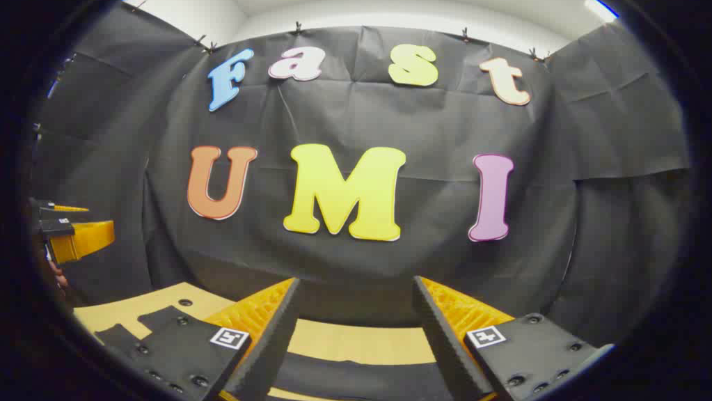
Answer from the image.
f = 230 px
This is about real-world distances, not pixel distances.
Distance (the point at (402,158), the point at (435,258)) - 34.7cm
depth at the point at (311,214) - 62.9cm
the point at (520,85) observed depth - 67.6cm
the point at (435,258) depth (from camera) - 60.9cm
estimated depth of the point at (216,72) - 66.2cm
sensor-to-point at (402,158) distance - 63.3cm
